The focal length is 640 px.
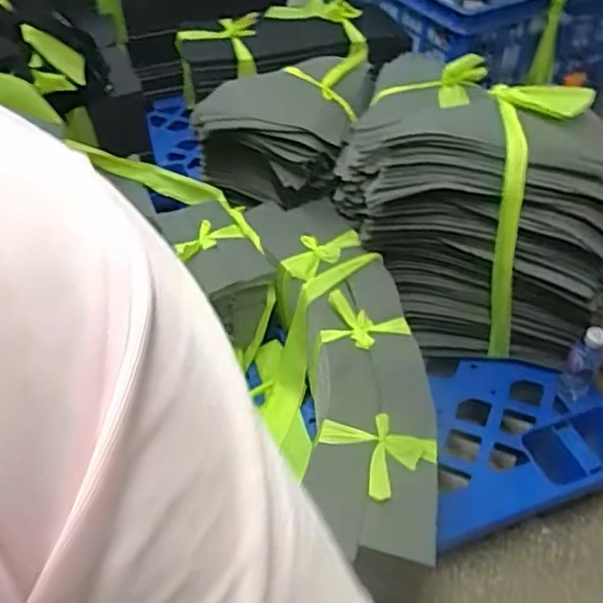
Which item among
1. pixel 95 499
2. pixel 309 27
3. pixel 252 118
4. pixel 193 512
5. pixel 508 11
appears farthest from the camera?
pixel 309 27

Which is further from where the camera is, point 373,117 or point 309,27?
point 309,27

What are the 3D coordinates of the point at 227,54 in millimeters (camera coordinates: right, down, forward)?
(-189, -631, 1656)

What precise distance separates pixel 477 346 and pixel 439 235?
0.260 m

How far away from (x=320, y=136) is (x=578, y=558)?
2.976ft

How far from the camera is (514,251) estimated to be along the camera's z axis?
1101mm

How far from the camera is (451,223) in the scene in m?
1.109

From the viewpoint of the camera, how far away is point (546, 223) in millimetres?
1043

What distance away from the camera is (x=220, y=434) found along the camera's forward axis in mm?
183

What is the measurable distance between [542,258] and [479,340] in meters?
0.228

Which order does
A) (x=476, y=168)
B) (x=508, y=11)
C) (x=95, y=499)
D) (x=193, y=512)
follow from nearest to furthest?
1. (x=95, y=499)
2. (x=193, y=512)
3. (x=476, y=168)
4. (x=508, y=11)

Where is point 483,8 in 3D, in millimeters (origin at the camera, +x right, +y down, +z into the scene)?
(451, -727, 1637)

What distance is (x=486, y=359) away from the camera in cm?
126.6

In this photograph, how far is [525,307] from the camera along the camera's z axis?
45.68 inches

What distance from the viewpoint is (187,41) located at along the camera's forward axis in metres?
1.694

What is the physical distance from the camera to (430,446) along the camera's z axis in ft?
3.009

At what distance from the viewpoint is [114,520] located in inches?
6.20

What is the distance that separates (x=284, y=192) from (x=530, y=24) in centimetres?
94.1

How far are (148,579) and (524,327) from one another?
44.06 inches

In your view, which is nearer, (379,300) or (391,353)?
(391,353)

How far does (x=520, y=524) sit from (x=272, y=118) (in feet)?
3.008

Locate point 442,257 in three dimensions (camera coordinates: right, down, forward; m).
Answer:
(0.255, -0.079, 1.170)

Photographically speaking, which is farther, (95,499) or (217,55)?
(217,55)
